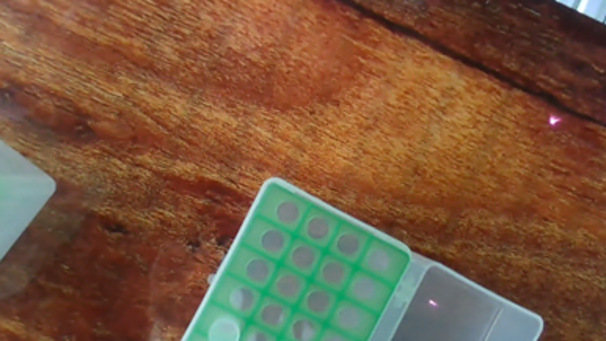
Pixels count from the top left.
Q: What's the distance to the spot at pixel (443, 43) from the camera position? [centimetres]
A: 50
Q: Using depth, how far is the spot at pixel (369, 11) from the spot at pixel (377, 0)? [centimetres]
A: 1
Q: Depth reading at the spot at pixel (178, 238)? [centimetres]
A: 49
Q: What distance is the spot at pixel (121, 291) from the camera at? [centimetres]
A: 49
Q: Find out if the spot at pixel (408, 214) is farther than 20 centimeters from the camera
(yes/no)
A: yes
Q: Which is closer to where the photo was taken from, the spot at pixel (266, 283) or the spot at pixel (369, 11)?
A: spot at pixel (266, 283)
